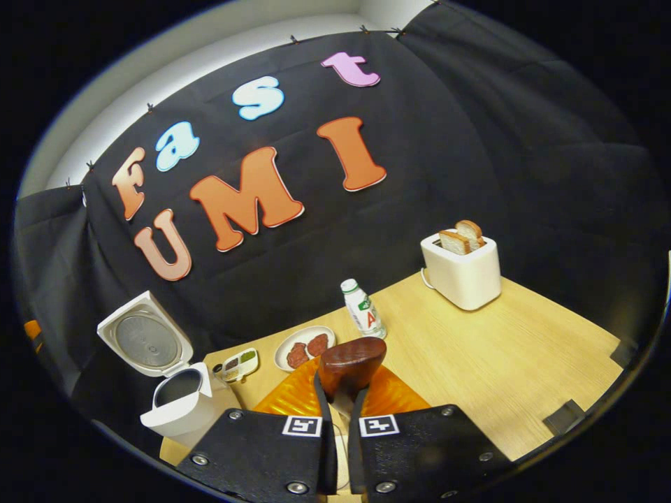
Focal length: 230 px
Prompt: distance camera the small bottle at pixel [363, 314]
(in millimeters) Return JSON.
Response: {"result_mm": 455}

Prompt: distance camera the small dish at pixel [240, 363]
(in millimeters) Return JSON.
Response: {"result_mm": 585}

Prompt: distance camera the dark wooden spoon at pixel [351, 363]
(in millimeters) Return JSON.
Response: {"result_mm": 87}

